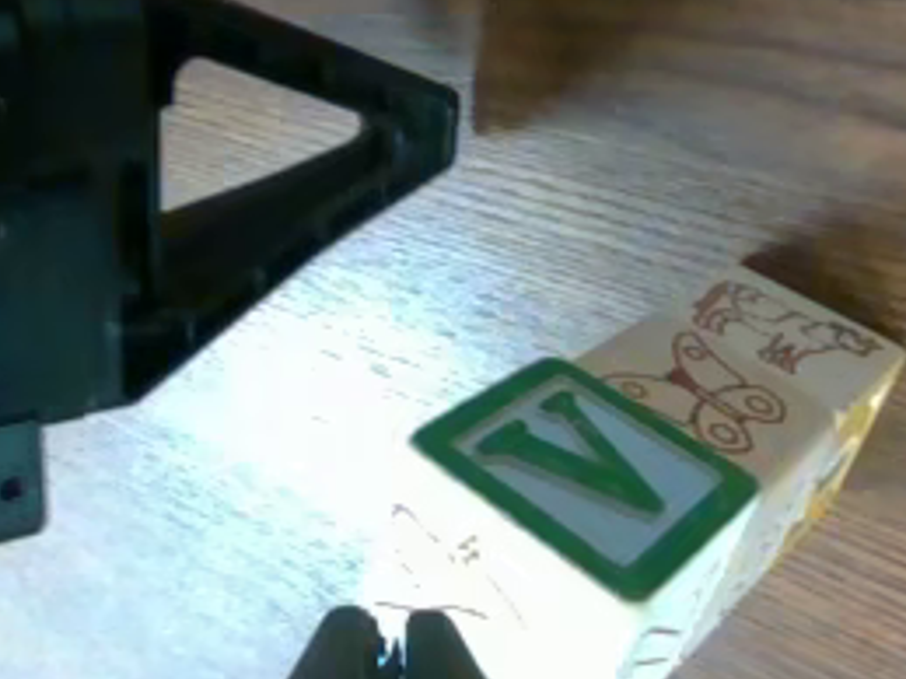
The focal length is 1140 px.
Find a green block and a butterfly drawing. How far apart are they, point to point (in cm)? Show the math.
Green block: pixel (557, 449), depth ≈ 12.2 cm
Butterfly drawing: pixel (697, 393), depth ≈ 14.2 cm
Gap in the image plane ≈ 2.1 cm
Depth gap = 14.2 − 12.2 = 2.0 cm
Distance = √(gap in the image plane² + depth gap²) = √(2.1² + 2.0²) = 2.9 cm
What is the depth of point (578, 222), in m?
0.205
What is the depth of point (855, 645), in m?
0.190
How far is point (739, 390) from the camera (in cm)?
14.6
